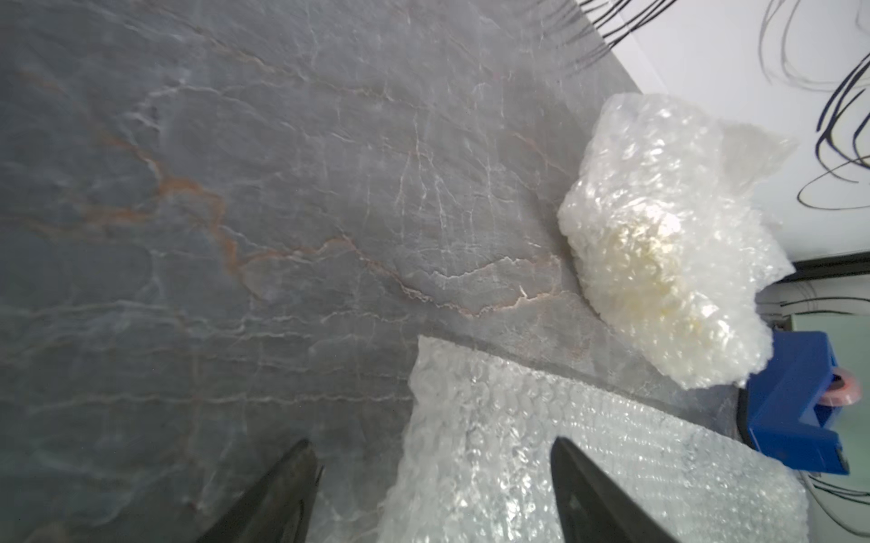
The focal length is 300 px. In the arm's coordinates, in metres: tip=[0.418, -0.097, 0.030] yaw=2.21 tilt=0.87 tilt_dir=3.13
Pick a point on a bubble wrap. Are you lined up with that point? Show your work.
Bubble wrap: at (678, 253)
Going straight down, the gripper lands at: (398, 428)
Gap right in the picture: about 0.102 m
Gap up in the picture: about 0.064 m
Picture right, in the arm's axes = (cos(yaw), sin(yaw)) = (cos(2.21), sin(2.21)) = (-0.597, 0.803)
Picture up, in the arm's axes = (-sin(yaw), cos(yaw)) = (-0.803, -0.597)
Move = gap right * picture right + gap up * picture up = 0.102 * (-0.597, 0.803) + 0.064 * (-0.803, -0.597) = (-0.112, 0.044) m
Target = tip + move = (0.418, -0.097) + (-0.112, 0.044) = (0.306, -0.053) m
Length of the move = sqrt((-0.112)^2 + 0.044^2) = 0.120 m
Lined up (within 0.02 m)? 0.120 >= 0.02, so no
